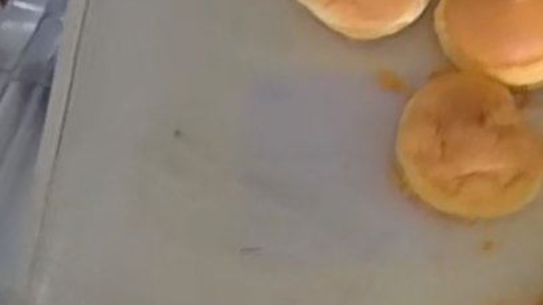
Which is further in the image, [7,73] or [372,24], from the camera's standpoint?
[7,73]

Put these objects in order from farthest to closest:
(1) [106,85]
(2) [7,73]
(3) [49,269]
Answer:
(2) [7,73], (1) [106,85], (3) [49,269]

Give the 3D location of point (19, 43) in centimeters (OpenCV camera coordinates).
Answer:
(-47.0, -20.4, 167.3)

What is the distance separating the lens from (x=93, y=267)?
1.580 feet

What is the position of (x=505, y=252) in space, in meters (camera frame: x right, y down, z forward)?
(0.129, 0.055, 0.483)

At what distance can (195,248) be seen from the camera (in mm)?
488

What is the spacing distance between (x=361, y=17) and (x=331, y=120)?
0.202 feet

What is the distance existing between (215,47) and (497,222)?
0.636 feet

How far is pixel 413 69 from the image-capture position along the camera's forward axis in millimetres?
519

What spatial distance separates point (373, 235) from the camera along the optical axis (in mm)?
489

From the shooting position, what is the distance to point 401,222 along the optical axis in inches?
19.32

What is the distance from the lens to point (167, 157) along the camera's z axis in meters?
0.513

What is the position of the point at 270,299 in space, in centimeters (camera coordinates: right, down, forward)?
(-0.1, 7.9, 47.6)

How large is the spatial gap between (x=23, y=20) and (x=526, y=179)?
4.435ft

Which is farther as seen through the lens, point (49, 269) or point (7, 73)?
point (7, 73)

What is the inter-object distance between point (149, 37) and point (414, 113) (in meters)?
0.167

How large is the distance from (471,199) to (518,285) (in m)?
0.052

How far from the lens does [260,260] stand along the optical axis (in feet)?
1.594

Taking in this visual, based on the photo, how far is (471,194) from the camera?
0.473 m

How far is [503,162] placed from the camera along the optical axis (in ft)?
1.527

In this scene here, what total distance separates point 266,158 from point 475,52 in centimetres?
13.4

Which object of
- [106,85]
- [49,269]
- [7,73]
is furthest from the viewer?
[7,73]

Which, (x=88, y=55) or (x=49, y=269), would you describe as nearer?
(x=49, y=269)
